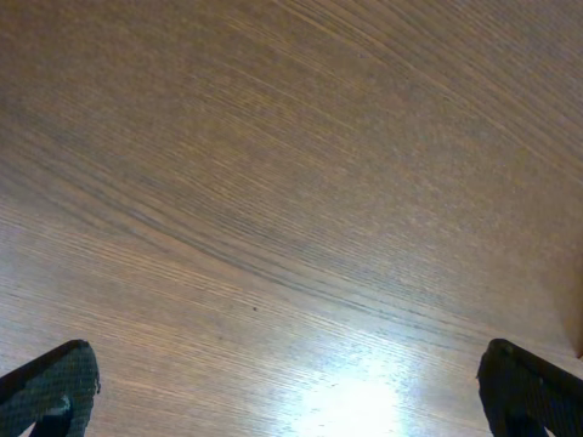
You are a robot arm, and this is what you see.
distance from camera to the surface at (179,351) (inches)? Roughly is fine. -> 11
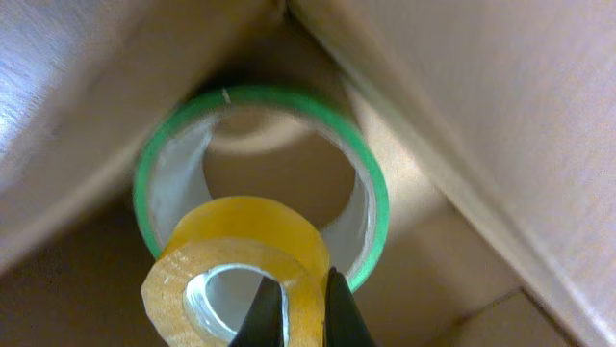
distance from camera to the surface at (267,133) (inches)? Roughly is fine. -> 6
